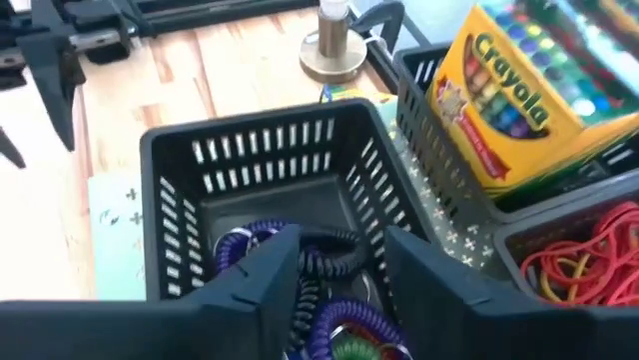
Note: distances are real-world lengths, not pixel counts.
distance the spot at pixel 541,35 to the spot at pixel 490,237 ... 8.7 centimetres
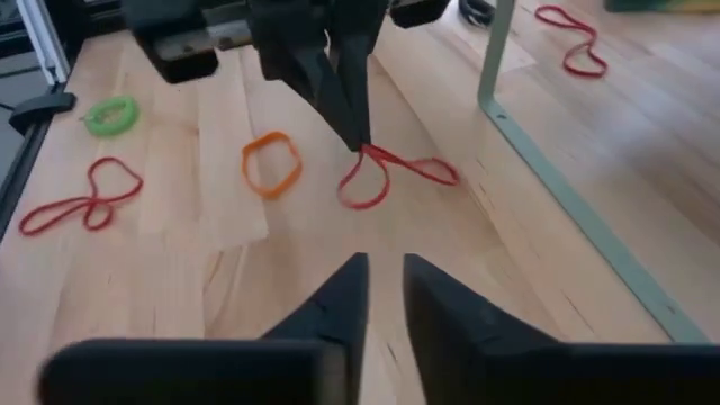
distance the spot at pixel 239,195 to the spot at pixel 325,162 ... 7.0 centimetres
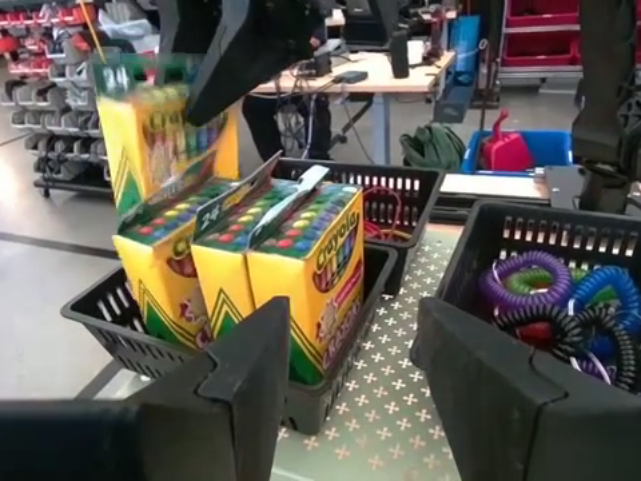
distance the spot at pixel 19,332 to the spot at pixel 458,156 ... 235.1 centimetres
